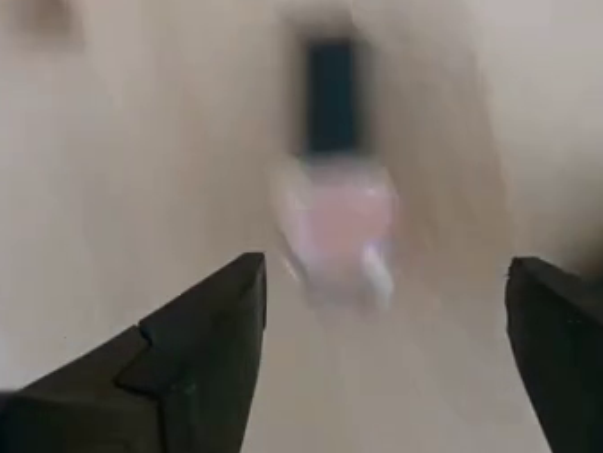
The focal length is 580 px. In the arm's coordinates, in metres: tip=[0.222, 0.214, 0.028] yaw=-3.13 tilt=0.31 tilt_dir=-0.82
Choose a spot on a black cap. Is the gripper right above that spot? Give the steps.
Black cap: at (333, 68)
Spot straight below the gripper: (396, 239)
Error right in the picture ≈ -0.015 m
Error up in the picture ≈ 0.040 m
Picture right, in the arm's axes = (cos(yaw), sin(yaw)) = (cos(-3.13), sin(-3.13)) = (-1.000, -0.012)
Picture up, in the arm's axes = (-sin(yaw), cos(yaw)) = (0.012, -1.000)
Move = error right × picture right + error up × picture up = -0.015 × (-1.000, -0.012) + 0.040 × (0.012, -1.000) = (0.015, -0.040) m
Target = tip + move = (0.222, 0.214) + (0.015, -0.040) = (0.237, 0.174) m
Length of the move = √(0.015² + (-0.040)²) = 0.043 m
Lined up (within 0.02 m)? 0.043 ≥ 0.02, so no
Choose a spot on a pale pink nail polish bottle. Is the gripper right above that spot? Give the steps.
Pale pink nail polish bottle: at (333, 183)
Spot straight below the gripper: (396, 239)
Error right in the picture ≈ -0.015 m
Error up in the picture ≈ 0.013 m
Picture right, in the arm's axes = (cos(yaw), sin(yaw)) = (cos(-3.13), sin(-3.13)) = (-1.000, -0.012)
Picture up, in the arm's axes = (-sin(yaw), cos(yaw)) = (0.012, -1.000)
Move = error right × picture right + error up × picture up = -0.015 × (-1.000, -0.012) + 0.013 × (0.012, -1.000) = (0.015, -0.013) m
Target = tip + move = (0.222, 0.214) + (0.015, -0.013) = (0.237, 0.201) m
Length of the move = √(0.015² + (-0.013)²) = 0.01985 m
Lined up (within 0.02 m)? 0.01985 < 0.02, so yes
